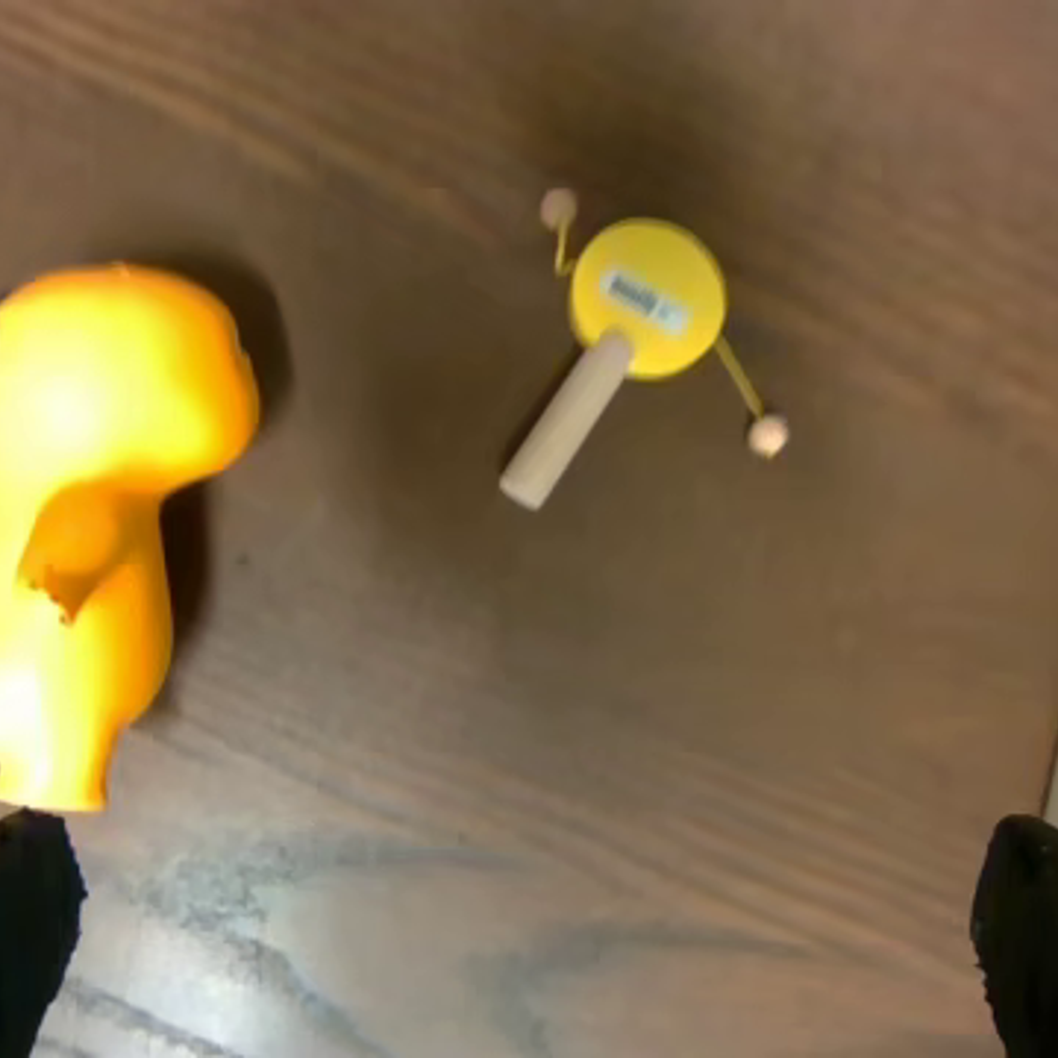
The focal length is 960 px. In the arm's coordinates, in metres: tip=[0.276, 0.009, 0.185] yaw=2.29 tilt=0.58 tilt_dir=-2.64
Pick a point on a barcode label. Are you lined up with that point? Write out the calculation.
Barcode label: pixel (627, 289)
Where the gripper would land: (418, 713)
Offset right in the image ≈ 0.062 m
Offset up in the image ≈ 0.132 m
Image right, in the arm's axes = (cos(yaw), sin(yaw)) = (cos(2.29), sin(2.29)) = (-0.659, 0.752)
Image up, in the arm's axes = (-sin(yaw), cos(yaw)) = (-0.752, -0.659)
Move = offset right × image right + offset up × image up = 0.062 × (-0.659, 0.752) + 0.132 × (-0.752, -0.659) = (-0.140, -0.040) m
Goal = tip + move = (0.276, 0.009) + (-0.140, -0.040) = (0.136, -0.031) m
Distance to move = √((-0.140)² + (-0.040)²) = 0.146 m
Lined up (within 0.02 m)? 0.146 ≥ 0.02, so no
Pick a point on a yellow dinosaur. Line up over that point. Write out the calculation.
Yellow dinosaur: pixel (116, 415)
Where the gripper would land: (418, 713)
Offset right in the image ≈ -0.077 m
Offset up in the image ≈ 0.076 m
Image right, in the arm's axes = (cos(yaw), sin(yaw)) = (cos(2.29), sin(2.29)) = (-0.659, 0.752)
Image up, in the arm's axes = (-sin(yaw), cos(yaw)) = (-0.752, -0.659)
Move = offset right × image right + offset up × image up = -0.077 × (-0.659, 0.752) + 0.076 × (-0.752, -0.659) = (-0.006, -0.108) m
Goal = tip + move = (0.276, 0.009) + (-0.006, -0.108) = (0.270, -0.099) m
Distance to move = √((-0.006)² + (-0.108)²) = 0.108 m
Already lined up (within 0.02 m)? 0.108 ≥ 0.02, so no
